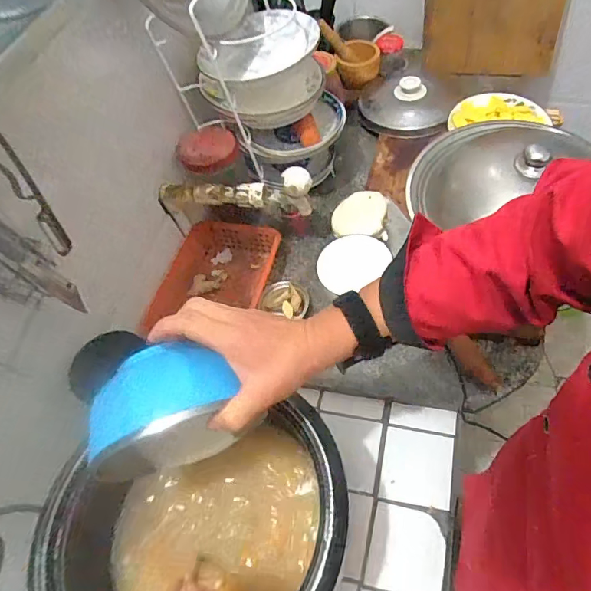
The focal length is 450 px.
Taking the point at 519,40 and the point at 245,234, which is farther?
the point at 519,40

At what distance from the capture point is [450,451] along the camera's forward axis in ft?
2.069

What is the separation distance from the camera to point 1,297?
514 mm

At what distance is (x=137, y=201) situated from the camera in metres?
0.809

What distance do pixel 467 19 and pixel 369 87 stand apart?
256mm

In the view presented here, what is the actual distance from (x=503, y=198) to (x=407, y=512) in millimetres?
460

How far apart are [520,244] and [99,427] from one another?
1.208 feet

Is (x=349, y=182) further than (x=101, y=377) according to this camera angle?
Yes

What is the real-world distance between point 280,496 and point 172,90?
0.626 metres

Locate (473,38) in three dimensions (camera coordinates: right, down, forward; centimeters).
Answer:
(42.3, -60.7, 99.6)

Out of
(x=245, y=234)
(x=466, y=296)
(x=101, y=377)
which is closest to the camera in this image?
(x=466, y=296)

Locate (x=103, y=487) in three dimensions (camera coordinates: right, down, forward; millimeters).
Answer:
(-204, 212, 546)

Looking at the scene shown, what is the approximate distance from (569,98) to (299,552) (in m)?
1.272

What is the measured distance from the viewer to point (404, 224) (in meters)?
0.778

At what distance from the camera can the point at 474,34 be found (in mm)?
981

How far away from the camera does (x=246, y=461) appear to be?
1.798 ft

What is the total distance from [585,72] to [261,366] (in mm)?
1214

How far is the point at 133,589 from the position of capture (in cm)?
49.4

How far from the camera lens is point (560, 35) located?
98.2 cm

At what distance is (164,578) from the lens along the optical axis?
0.496 metres

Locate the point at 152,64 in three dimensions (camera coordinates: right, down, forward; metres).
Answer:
(-0.209, -0.352, 0.718)

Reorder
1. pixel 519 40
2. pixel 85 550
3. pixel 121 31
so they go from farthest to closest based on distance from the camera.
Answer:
pixel 519 40 > pixel 121 31 > pixel 85 550

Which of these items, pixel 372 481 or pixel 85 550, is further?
pixel 372 481
